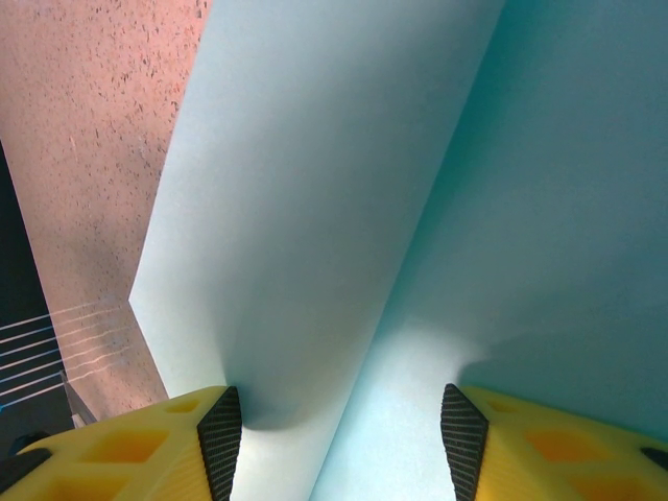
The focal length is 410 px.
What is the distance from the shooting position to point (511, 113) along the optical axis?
7.1 centimetres

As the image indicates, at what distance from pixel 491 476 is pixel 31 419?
72.1 centimetres

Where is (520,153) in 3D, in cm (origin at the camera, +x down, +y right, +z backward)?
(-1.8, 3.3, -7.2)

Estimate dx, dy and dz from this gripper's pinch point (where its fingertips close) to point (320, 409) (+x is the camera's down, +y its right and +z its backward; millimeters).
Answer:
(6, -5, -14)

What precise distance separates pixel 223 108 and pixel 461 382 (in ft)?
0.276

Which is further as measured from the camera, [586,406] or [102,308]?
[102,308]

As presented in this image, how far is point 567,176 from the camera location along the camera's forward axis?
67 mm

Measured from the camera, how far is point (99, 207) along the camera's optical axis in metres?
0.265

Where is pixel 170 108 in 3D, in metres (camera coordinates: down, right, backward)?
(-0.058, -0.066, -0.162)

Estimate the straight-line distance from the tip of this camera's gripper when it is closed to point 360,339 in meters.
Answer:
0.017

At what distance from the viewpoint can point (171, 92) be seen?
158 mm

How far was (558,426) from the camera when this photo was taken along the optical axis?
6.9cm

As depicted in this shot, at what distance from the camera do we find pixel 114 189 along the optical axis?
236mm

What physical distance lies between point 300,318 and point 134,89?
0.488ft

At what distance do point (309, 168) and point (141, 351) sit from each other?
239mm

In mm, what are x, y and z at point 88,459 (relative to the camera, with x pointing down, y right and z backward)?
(31, -38, -62)

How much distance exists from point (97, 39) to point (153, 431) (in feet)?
0.682

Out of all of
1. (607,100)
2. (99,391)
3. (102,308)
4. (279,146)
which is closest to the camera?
(607,100)

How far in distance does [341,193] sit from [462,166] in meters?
0.025

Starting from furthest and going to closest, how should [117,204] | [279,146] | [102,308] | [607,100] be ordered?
[102,308], [117,204], [279,146], [607,100]

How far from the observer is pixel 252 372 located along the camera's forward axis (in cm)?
9.9

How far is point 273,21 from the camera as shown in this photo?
8.6 cm

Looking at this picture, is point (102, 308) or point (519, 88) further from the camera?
point (102, 308)

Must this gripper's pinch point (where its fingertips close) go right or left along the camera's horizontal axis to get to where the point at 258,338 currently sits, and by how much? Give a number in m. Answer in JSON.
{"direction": "left", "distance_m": 0.020}

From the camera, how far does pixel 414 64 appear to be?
7.5 centimetres

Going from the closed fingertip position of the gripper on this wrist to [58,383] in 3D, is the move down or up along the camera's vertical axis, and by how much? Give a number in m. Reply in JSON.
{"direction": "down", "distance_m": 0.154}

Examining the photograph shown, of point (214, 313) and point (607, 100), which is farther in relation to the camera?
point (214, 313)
